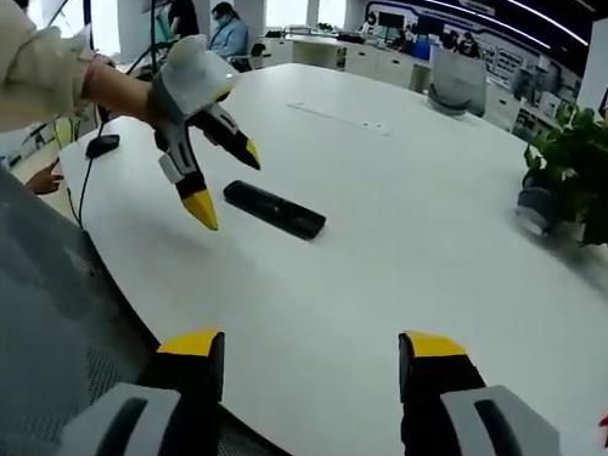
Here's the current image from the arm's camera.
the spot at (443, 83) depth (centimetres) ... 128
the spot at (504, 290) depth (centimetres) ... 26
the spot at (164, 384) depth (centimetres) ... 7
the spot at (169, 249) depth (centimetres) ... 29
